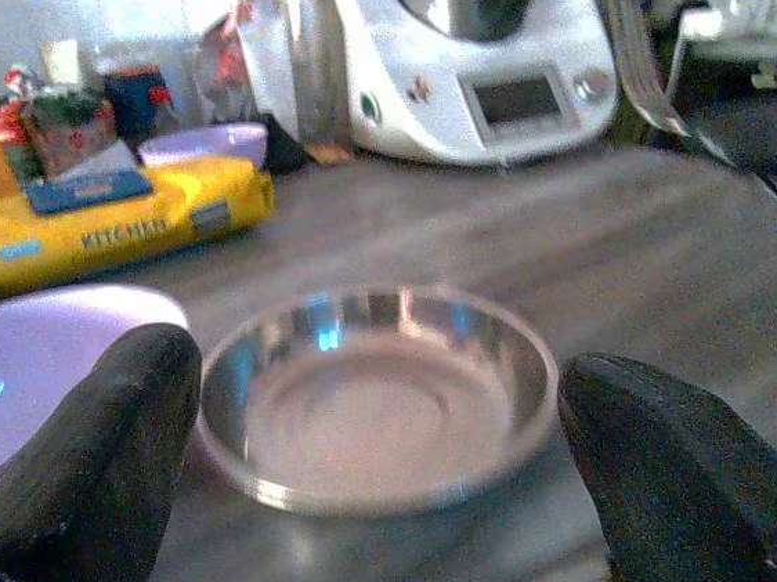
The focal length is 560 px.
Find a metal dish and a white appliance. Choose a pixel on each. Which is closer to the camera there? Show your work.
Metal dish: at (371, 398), depth ≈ 26.3 cm
White appliance: at (438, 94), depth ≈ 55.8 cm
Depths: 26.3 < 55.8
Closer: metal dish
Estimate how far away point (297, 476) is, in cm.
21.6
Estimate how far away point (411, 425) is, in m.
0.248
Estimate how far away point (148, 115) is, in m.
0.627
